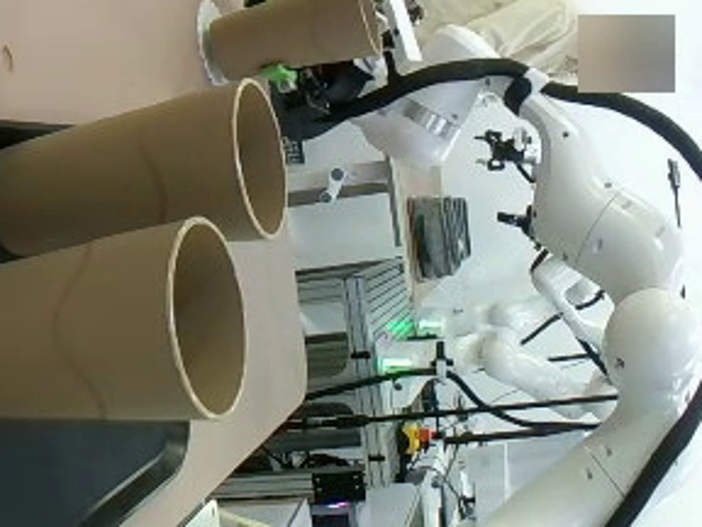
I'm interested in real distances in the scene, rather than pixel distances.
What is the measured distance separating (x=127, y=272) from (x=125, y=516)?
0.30 m

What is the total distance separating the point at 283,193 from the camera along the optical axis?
50.1cm

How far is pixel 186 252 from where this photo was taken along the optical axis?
15.25 inches

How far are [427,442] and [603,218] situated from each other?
1.76 meters

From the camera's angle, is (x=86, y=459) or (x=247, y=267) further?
(x=247, y=267)

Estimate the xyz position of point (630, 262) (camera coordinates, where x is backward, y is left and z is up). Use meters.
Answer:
(-0.981, -0.319, 0.006)

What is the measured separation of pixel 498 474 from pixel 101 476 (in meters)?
2.58

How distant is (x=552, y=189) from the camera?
1017 millimetres

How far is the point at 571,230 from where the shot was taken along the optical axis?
1.01 meters

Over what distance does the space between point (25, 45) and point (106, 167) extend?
160mm

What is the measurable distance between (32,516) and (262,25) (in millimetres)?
544

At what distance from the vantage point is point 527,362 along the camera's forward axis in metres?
2.56

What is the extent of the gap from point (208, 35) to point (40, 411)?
0.59 metres

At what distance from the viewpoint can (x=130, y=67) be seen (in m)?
0.71

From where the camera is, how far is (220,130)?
1.405 ft

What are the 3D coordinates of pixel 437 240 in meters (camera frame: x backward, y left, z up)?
(-2.603, -0.256, 0.071)

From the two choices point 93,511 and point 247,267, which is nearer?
point 93,511

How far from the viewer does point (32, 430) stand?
50.4cm

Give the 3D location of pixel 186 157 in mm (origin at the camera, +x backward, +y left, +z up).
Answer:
(-431, 81, 53)

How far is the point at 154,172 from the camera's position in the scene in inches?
17.19
